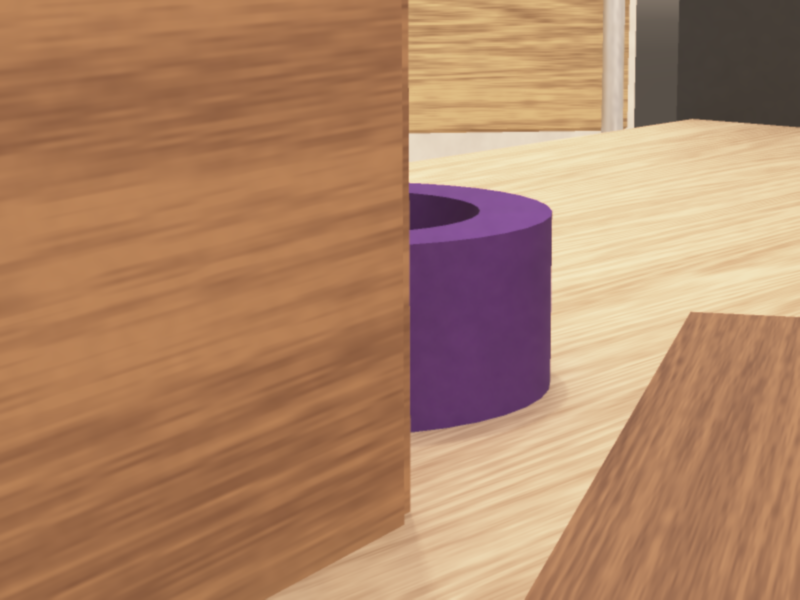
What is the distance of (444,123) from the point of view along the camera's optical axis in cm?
241.2

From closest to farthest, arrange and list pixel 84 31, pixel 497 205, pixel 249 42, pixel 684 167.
1. pixel 84 31
2. pixel 249 42
3. pixel 497 205
4. pixel 684 167

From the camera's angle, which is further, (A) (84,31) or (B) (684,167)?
(B) (684,167)

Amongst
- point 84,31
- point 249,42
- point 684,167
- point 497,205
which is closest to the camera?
point 84,31

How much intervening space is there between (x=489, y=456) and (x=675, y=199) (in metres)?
0.426

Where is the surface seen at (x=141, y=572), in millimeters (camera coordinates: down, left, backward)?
(47, 45, -325)

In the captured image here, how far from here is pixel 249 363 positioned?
0.347 meters

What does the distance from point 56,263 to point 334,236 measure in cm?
8.1

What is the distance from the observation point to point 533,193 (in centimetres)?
87.8

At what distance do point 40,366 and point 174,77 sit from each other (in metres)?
0.056

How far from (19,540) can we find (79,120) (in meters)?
0.067

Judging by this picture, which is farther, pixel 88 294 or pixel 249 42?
pixel 249 42

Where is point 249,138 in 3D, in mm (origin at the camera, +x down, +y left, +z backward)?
(-29, 27, -340)

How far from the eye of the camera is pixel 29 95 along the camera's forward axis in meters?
0.289

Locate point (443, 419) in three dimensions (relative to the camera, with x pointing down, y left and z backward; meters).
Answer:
(0.030, -0.011, -0.477)

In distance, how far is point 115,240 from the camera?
0.310 m

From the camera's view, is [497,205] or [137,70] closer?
[137,70]

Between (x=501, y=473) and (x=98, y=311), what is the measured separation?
15.5 centimetres

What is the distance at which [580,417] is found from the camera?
19.21 inches

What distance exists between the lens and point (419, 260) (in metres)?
0.466

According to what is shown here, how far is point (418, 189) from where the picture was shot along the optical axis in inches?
21.94

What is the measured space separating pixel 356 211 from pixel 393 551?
70 mm

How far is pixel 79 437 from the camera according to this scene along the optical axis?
1.008ft
